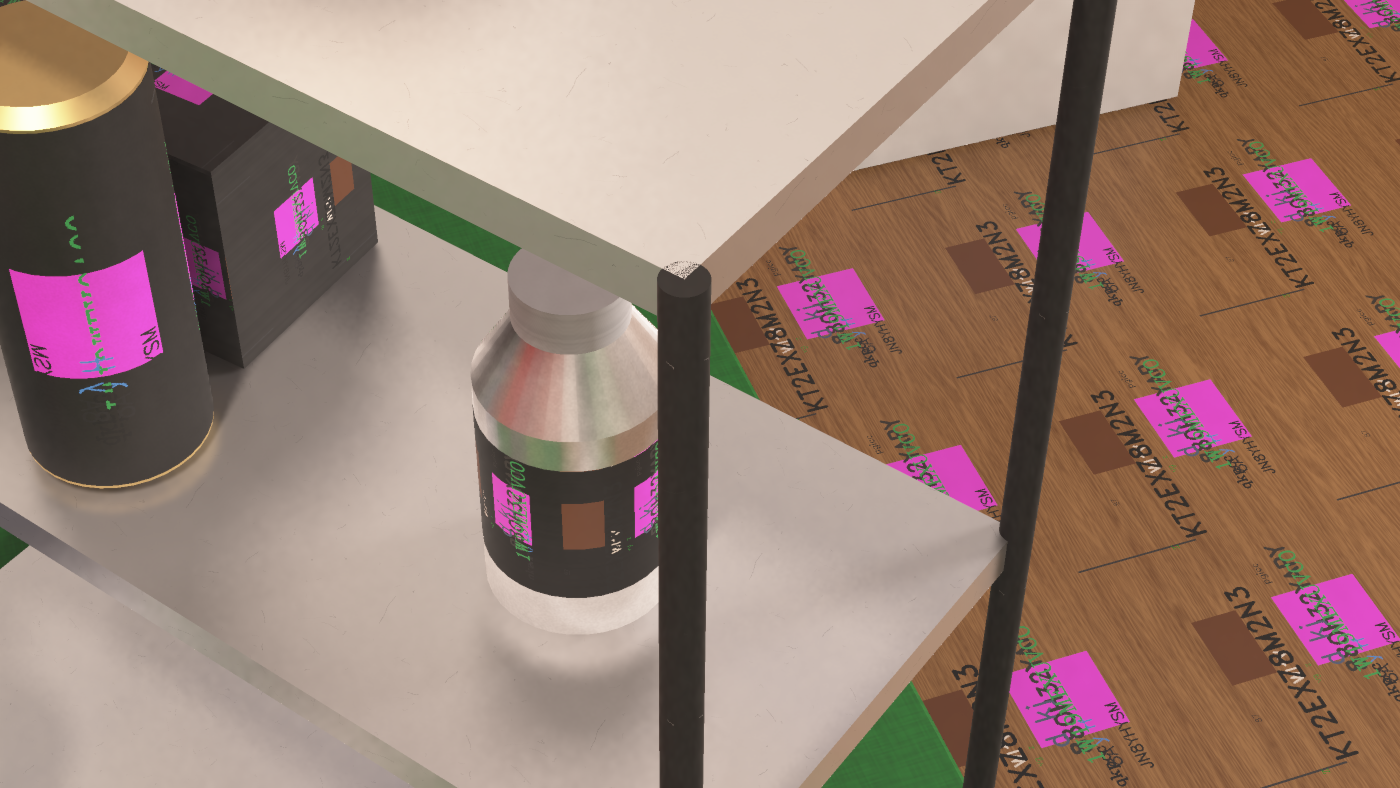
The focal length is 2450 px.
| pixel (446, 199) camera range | 47 centimeters |
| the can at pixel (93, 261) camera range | 62 centimeters |
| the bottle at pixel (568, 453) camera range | 60 centimeters |
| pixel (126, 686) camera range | 90 centimeters |
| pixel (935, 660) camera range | 178 centimeters |
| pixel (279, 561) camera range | 67 centimeters |
